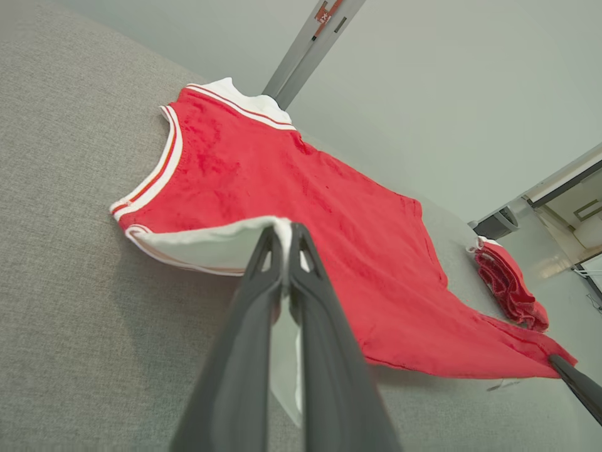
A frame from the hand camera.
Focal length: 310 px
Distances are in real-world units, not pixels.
how far the point at 424,32 from the point at 384,130 ~0.254 m
How much distance separates the camera from the point at 412,77? Its depth is about 0.762 m.
Need to know the nearer one: the point at 179,275 or the point at 561,200. The point at 179,275 sits closer.
What's the range from the camera to the point at 435,312? Somewhere near 0.368 m.
From this vantage point, how far off is the point at 424,32? Somewhere near 0.682 m.
Determine the distance from the point at 179,275 to the point at 412,77. About 0.771 m, straight-line.
Please estimate how far the point at 462,88 lies from the point at 561,200. 4.151 m or so.
